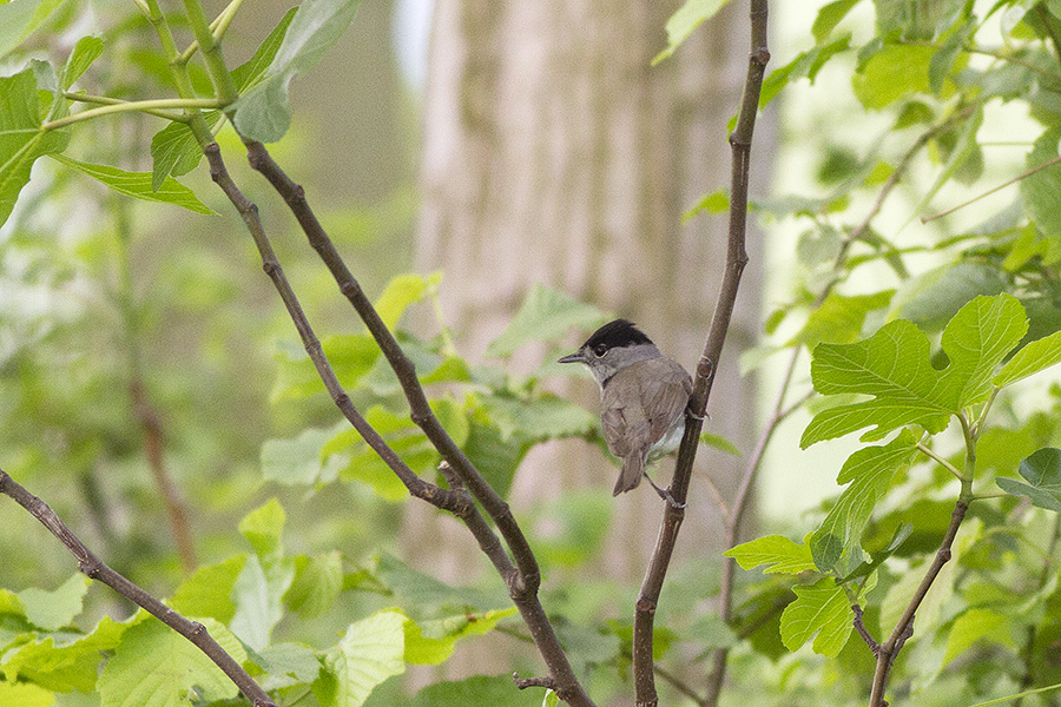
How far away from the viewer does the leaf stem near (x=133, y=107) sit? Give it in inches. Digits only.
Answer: 21.2
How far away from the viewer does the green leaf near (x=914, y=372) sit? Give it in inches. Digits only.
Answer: 22.5
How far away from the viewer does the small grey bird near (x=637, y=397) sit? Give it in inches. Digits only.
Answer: 30.1
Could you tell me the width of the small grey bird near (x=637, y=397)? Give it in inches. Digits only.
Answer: 2.0
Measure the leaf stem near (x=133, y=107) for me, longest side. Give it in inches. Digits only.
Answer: 2.6
